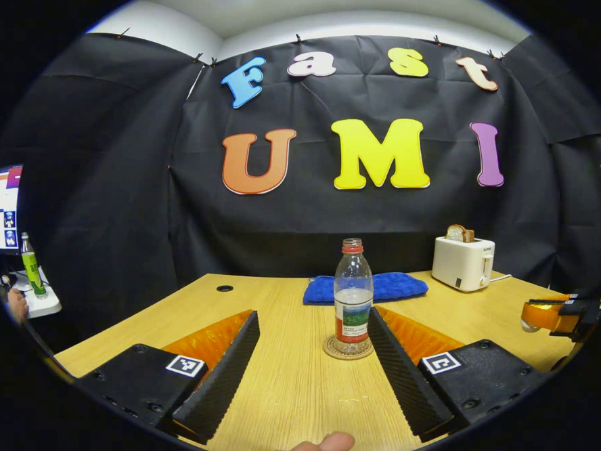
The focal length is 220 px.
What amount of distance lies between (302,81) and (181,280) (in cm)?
105.3

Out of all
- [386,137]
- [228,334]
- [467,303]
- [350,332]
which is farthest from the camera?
[386,137]

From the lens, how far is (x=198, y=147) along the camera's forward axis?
76.7cm

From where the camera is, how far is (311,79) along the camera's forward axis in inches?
27.48

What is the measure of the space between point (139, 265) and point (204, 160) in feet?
1.70

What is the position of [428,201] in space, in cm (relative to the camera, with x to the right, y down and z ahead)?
(42.9, -9.2, 63.1)

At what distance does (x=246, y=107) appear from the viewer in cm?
76.9

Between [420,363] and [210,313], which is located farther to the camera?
[210,313]

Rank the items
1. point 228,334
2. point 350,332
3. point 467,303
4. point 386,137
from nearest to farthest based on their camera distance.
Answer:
point 228,334 < point 350,332 < point 467,303 < point 386,137

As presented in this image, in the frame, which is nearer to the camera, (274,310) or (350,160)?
(274,310)

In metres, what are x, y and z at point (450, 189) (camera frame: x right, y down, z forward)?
(0.517, -0.141, 0.611)

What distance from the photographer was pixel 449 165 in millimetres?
609

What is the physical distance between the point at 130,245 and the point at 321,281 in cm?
68.0

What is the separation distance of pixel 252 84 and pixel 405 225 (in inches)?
36.35

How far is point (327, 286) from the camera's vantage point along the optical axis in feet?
1.89

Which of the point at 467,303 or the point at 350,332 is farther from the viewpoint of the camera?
the point at 467,303

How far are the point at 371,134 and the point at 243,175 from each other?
18.97 inches

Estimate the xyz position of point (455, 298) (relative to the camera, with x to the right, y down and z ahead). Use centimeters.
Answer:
(39.0, 21.3, 41.7)

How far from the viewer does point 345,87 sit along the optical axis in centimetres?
67.0

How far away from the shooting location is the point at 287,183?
0.72 meters

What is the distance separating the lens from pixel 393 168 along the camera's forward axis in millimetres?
656

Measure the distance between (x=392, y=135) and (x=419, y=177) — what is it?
19.5 centimetres

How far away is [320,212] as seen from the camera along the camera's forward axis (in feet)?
2.27
